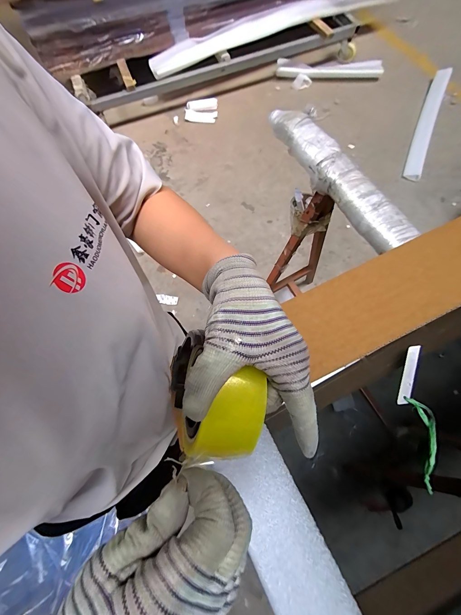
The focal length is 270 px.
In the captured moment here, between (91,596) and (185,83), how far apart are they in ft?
7.908

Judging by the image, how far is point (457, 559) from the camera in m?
0.390

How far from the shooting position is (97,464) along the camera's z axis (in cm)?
22.0

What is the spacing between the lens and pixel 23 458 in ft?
0.569

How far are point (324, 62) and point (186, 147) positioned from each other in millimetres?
1339

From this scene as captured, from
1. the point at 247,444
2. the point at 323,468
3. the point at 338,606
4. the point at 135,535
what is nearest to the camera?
the point at 135,535

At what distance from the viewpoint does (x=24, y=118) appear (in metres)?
0.175

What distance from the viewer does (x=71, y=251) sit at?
0.200 m

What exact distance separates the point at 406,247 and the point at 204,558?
0.529 meters

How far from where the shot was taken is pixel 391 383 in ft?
4.015

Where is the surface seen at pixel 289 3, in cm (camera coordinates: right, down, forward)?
(39.2, -203.4, 179.2)

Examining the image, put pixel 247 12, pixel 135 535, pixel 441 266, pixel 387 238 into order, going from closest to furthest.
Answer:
pixel 135 535 → pixel 441 266 → pixel 387 238 → pixel 247 12

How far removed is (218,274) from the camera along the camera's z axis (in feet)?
0.686

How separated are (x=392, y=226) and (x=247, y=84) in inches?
85.59

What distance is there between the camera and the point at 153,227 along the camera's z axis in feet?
0.983

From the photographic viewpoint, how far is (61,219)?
0.646ft

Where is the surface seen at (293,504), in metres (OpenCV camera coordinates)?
(0.087, 0.274, 0.372)

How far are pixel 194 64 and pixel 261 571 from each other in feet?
8.141

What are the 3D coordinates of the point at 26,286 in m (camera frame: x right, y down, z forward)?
(-0.135, -0.014, 0.178)

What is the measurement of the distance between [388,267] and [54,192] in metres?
0.467

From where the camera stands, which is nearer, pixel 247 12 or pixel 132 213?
pixel 132 213

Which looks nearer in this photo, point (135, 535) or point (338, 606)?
point (135, 535)

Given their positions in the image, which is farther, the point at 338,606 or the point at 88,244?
the point at 338,606
